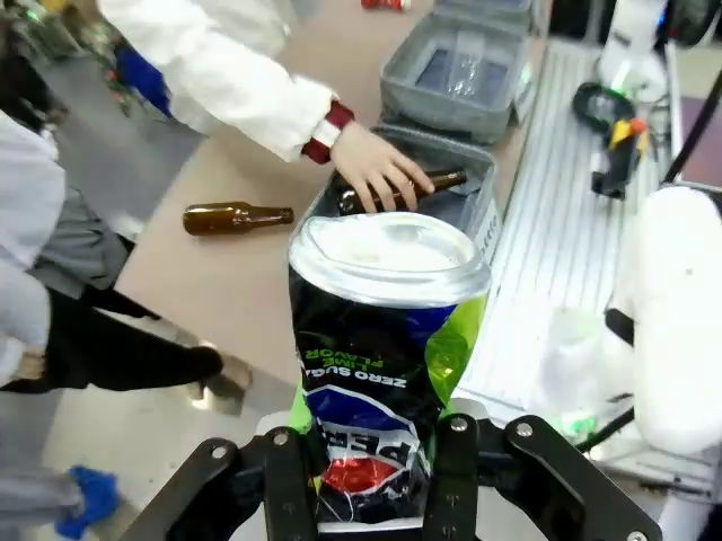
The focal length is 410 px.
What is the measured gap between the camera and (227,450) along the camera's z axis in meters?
0.098

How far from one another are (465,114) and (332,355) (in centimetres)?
59.5

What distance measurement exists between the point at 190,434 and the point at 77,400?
0.667 m

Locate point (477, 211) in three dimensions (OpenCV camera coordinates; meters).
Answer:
(0.157, -0.088, 0.534)

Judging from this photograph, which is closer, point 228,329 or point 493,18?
point 228,329

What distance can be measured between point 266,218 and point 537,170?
557mm

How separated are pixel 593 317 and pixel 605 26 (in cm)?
199.2

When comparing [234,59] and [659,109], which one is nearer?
[234,59]

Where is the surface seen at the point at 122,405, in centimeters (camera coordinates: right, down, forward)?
(-99.9, 53.9, 145.2)

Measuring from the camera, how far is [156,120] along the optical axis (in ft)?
7.014

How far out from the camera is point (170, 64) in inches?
21.00

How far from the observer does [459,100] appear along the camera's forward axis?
584 mm

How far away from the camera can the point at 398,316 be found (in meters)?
0.090

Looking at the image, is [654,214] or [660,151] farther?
[660,151]

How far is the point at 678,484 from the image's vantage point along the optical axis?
494mm

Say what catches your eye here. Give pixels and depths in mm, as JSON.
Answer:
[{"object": "black can", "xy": [384, 327], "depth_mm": 93}]

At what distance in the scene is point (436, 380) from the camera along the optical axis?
102 mm

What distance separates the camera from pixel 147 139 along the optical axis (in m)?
2.075
